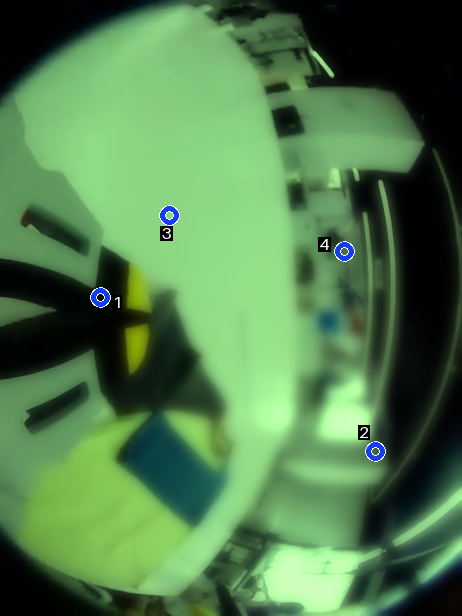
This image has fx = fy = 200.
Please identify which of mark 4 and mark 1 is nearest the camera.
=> mark 1
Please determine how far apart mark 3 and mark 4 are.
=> 706.0 centimetres
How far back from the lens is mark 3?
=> 23.0 centimetres
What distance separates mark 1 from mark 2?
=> 517.2 centimetres
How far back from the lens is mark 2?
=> 292.7 centimetres
